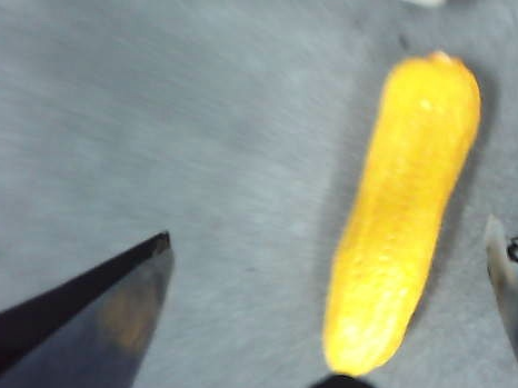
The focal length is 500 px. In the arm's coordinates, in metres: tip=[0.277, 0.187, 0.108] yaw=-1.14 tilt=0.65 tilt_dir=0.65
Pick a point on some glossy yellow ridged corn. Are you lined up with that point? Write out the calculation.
Glossy yellow ridged corn: at (428, 118)
Spot straight below the gripper: (358, 258)
Gap right in the image ~ 0.029 m
Gap up in the image ~ 0.053 m
Image right, in the arm's axes = (cos(yaw), sin(yaw)) = (cos(-1.14), sin(-1.14)) = (0.418, -0.909)
Image up, in the arm's axes = (-sin(yaw), cos(yaw)) = (0.909, 0.418)
Move = gap right * image right + gap up * image up = 0.029 * (0.418, -0.909) + 0.053 * (0.909, 0.418) = (0.060, -0.004) m
New position = tip + move = (0.277, 0.187) + (0.060, -0.004) = (0.337, 0.183) m
Distance to move = sqrt(0.060**2 + (-0.004)**2) = 0.060 m
Lined up (within 0.02 m)? 0.060 >= 0.02, so no
